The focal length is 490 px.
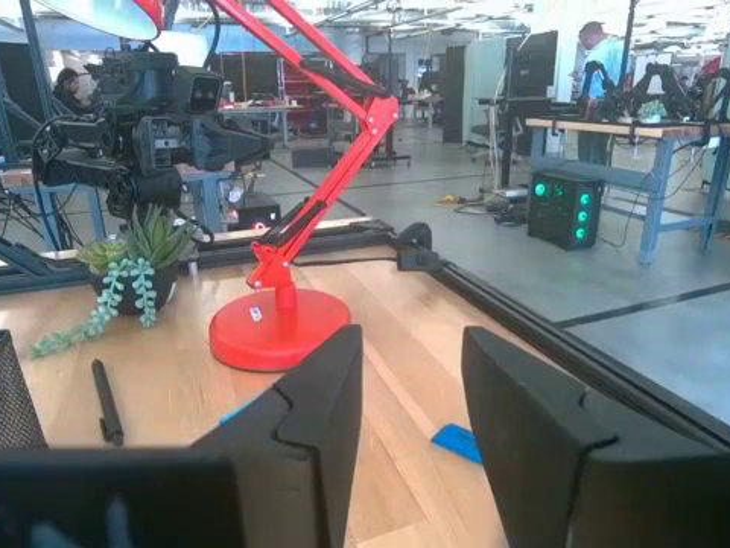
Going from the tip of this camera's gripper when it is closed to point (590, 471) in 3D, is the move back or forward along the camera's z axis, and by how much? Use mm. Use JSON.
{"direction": "back", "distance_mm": 54}

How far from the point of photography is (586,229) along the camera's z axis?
3475 mm

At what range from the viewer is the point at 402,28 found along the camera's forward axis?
4.611 meters

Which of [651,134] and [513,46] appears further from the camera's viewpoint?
[513,46]

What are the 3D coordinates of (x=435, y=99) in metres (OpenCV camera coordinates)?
(0.677, -1.670, 4.736)

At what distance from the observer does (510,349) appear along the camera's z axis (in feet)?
0.298

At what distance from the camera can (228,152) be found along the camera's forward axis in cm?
55.7

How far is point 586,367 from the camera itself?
0.432 metres

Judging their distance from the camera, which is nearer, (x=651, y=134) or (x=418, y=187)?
(x=651, y=134)

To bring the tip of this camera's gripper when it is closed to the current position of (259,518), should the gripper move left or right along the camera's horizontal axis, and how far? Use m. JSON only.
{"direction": "left", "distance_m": 0.021}

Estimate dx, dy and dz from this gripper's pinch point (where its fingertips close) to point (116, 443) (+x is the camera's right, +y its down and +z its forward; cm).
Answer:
(-19.8, 10.9, 26.2)

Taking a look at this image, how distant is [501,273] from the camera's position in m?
3.114

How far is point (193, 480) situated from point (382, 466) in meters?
0.333

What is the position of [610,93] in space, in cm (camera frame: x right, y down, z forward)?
(169.1, -124.2, 336.9)

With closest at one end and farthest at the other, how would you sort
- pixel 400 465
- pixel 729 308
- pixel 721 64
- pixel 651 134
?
pixel 400 465 → pixel 729 308 → pixel 651 134 → pixel 721 64

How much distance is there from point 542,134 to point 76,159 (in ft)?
12.873

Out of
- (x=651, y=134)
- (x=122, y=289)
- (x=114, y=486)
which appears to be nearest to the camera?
(x=114, y=486)

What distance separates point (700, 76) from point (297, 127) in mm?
3101

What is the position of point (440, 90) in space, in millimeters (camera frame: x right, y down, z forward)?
(727, -1773, 4774)

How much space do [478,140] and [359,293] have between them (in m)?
4.529

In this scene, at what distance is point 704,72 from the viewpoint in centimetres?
331.1

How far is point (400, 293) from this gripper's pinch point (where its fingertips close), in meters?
0.527

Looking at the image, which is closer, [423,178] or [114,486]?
[114,486]

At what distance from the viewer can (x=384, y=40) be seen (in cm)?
463.5

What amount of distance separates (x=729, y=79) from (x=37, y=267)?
13.626 ft

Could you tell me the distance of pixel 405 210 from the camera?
15.013 feet

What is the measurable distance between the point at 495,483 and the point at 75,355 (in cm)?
52.6
